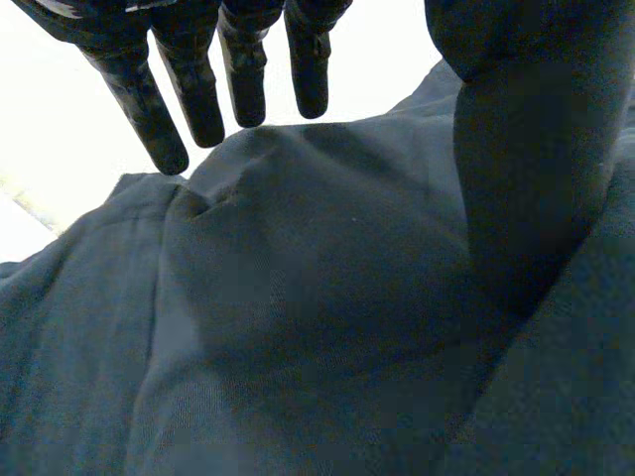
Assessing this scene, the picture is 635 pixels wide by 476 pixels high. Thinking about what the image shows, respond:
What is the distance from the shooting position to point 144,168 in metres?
0.530

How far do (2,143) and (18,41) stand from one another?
0.118m

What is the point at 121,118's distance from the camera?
1.650 feet

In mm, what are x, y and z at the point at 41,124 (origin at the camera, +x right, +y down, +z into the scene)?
(-337, -142, 469)

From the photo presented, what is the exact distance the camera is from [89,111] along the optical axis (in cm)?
48.6

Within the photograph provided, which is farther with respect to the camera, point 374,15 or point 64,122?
point 374,15

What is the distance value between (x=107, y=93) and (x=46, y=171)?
0.124 meters

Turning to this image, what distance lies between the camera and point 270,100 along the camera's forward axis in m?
0.573

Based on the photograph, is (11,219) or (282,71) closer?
(11,219)

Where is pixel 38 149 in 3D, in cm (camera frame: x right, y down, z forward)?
(-34.5, -11.4, 47.5)

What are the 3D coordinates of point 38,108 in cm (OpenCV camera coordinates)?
(-33.7, -16.0, 46.4)

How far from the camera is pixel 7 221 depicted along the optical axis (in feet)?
1.442

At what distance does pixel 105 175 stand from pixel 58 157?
0.056 meters

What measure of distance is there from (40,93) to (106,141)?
0.084 meters

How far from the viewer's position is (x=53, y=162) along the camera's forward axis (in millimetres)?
485

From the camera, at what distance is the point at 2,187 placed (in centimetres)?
47.2

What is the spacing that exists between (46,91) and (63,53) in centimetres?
5.0

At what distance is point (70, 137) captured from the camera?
0.486m

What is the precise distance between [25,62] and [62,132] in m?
0.081

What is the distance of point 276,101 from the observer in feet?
1.894
